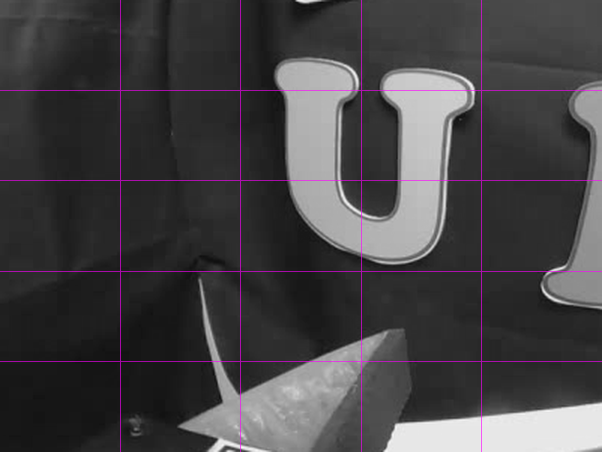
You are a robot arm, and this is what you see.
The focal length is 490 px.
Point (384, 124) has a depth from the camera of 0.620 m.
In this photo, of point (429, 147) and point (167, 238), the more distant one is point (167, 238).
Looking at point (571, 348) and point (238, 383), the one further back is point (238, 383).
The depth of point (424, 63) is 0.556 m.
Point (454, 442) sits 0.273 m from the camera.
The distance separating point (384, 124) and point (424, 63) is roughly 0.107 m.
